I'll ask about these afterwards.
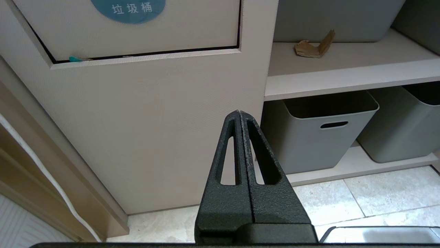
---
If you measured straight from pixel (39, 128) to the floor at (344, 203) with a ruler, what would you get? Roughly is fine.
Approximately 889 mm.
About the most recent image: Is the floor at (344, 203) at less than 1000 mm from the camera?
Yes.
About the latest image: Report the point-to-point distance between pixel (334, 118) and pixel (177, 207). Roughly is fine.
Looks like 578 mm.
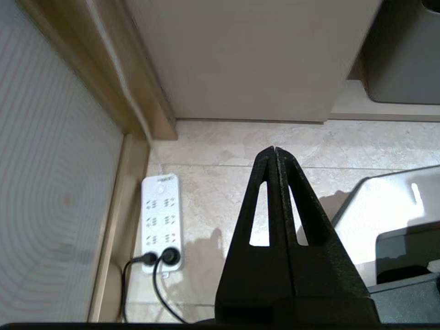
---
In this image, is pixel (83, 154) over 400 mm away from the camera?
Yes.
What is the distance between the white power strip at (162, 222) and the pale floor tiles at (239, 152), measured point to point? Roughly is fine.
The distance is about 273 mm.
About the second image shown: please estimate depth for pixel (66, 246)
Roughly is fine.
It's roughly 551 mm from the lens.
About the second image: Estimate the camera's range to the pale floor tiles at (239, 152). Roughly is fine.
About 813 mm.
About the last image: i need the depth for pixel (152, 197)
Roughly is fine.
About 766 mm from the camera.
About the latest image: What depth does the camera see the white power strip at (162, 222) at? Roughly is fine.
Maybe 739 mm.
